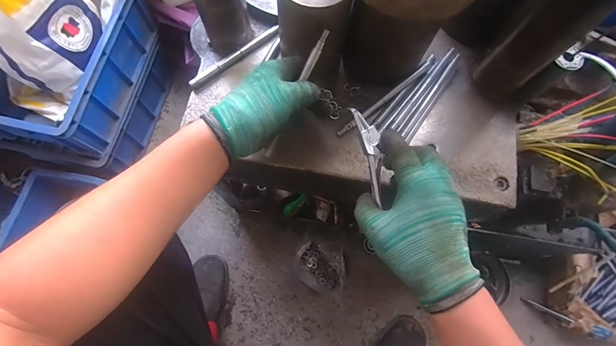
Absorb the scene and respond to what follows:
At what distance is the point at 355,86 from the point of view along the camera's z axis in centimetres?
45.6

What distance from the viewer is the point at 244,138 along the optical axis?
328 mm

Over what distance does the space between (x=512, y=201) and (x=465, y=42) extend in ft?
0.795

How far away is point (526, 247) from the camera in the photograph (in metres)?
0.827

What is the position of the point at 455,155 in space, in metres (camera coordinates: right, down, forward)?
(0.202, -0.024, 0.431)

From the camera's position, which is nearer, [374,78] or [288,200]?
[374,78]

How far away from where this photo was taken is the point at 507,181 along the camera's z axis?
0.426 m

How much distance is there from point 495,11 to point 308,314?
28.09 inches

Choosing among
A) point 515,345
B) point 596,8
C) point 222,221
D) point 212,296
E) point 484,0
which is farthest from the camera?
point 222,221

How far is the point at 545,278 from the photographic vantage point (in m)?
0.794

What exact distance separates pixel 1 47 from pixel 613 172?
1.040 metres

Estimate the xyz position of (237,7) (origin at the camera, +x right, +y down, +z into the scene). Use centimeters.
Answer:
(-9.0, -21.2, 40.2)

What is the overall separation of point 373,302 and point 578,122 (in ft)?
1.866

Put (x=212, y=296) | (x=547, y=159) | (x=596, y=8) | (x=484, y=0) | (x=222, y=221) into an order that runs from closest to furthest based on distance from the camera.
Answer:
(x=596, y=8)
(x=484, y=0)
(x=547, y=159)
(x=212, y=296)
(x=222, y=221)

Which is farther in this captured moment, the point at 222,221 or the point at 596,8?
the point at 222,221

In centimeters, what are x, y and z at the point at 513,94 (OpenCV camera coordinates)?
(29.1, -11.2, 44.5)

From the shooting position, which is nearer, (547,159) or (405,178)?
(405,178)

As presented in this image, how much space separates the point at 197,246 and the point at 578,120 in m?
0.811

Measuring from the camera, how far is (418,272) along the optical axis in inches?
10.79

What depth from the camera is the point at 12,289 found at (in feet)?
0.850

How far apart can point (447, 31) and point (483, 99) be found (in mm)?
117

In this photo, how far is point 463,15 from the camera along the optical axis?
45.3 cm

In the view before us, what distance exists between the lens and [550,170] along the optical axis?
0.523 metres
